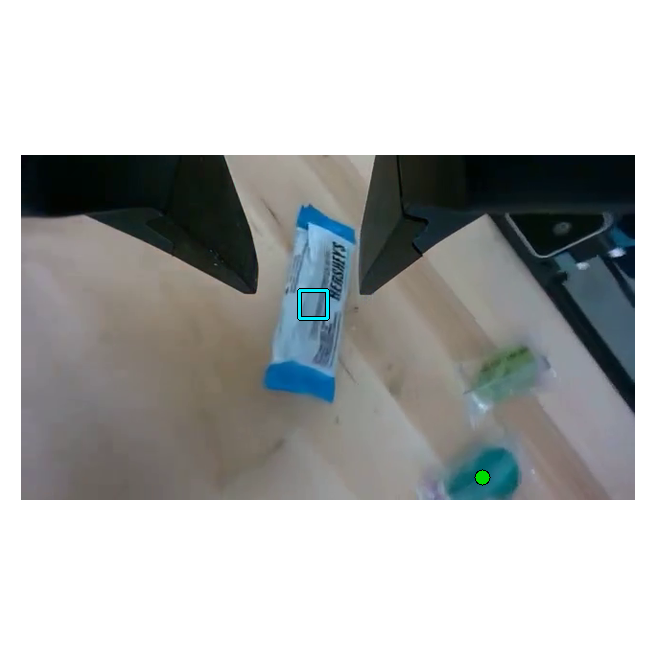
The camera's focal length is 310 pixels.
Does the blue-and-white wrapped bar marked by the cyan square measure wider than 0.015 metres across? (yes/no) Yes.
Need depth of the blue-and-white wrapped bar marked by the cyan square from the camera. Maybe 0.142 metres.
